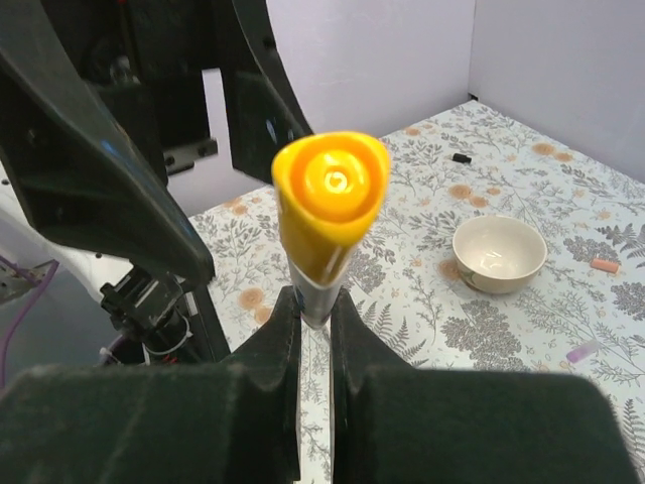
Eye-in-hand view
Quick check: width of the smooth cream round bowl? (in inches) A rough figure will do. Answer: Something like 4 in.
Could you check which is nearer to the camera, the black cap seen at (x=462, y=157) or the bright yellow plastic cap seen at (x=330, y=197)? Answer: The bright yellow plastic cap.
